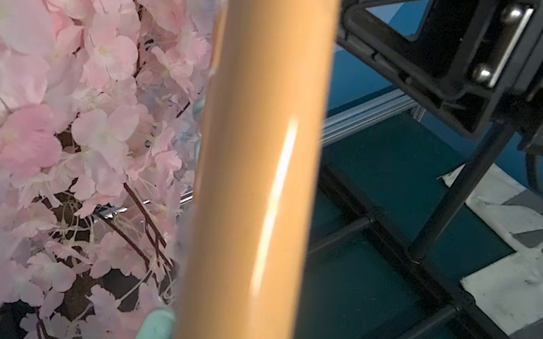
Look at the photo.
Compute the depth of the spot at (513, 270) in camera coordinates.
Options: 15.8 cm | 74.2 cm | 44.3 cm | 26.5 cm
-> 74.2 cm
Is the distance from the camera to the spot at (439, 71) smaller than the distance from the camera to the spot at (503, 293)?
Options: Yes | No
-> Yes
What's the camera depth reading for the spot at (533, 246)?
Options: 21.5 cm | 40.9 cm | 77.9 cm | 148.3 cm
-> 77.9 cm
Let me know the depth of the spot at (357, 249).
Options: 180.9 cm | 71.1 cm | 44.6 cm | 113.4 cm
-> 71.1 cm
Depth estimate for the spot at (166, 7), please.
Options: 2.9 cm | 28.7 cm | 6.3 cm | 13.4 cm
-> 28.7 cm
